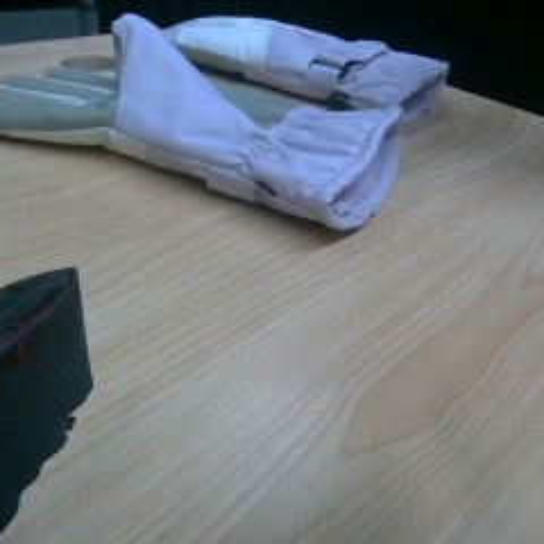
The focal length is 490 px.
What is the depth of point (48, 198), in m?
0.24
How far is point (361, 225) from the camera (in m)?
0.24
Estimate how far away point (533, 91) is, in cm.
44.4
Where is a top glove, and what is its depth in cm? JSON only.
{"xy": [357, 73], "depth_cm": 35.6}
